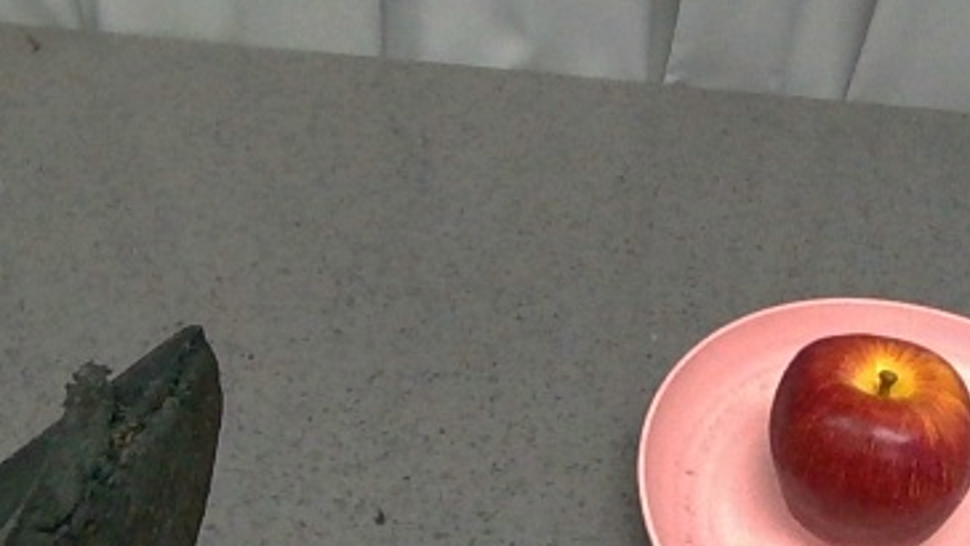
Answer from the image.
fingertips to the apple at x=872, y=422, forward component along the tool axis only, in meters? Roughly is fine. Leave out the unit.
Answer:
0.21
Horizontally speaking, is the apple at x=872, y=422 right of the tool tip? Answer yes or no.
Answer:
Yes.
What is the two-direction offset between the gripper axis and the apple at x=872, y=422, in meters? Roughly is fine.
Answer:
right by 0.10; down by 0.20
